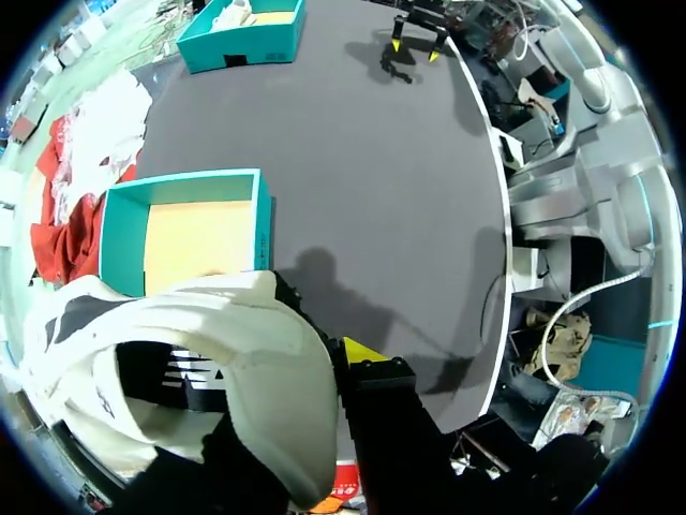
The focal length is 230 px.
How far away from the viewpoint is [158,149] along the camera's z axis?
375mm

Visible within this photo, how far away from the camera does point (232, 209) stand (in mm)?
394

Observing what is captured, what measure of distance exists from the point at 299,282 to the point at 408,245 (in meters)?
0.23

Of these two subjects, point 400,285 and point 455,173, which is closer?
point 400,285

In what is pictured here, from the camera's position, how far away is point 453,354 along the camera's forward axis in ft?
1.53

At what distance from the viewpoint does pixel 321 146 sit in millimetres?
435

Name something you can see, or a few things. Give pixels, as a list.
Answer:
- white shoe [214,365]

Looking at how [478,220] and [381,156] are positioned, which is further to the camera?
[478,220]

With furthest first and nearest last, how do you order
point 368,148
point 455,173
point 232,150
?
point 455,173 → point 368,148 → point 232,150

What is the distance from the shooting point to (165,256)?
368mm

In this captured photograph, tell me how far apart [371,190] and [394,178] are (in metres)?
0.06

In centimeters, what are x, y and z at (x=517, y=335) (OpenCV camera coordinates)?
(156.7, 68.2, 136.8)

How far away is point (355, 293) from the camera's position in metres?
0.43

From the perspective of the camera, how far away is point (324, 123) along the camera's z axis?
1.437 ft

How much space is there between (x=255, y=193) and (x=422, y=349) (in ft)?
1.50

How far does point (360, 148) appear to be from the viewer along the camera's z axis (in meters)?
0.45

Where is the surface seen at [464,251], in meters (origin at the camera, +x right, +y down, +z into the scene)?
(0.314, -0.009, 0.479)

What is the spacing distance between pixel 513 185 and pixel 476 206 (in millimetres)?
494
